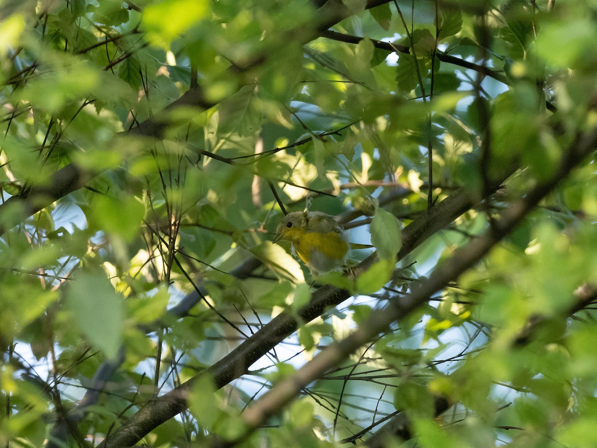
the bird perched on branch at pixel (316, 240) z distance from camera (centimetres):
80.1
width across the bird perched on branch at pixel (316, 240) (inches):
2.0
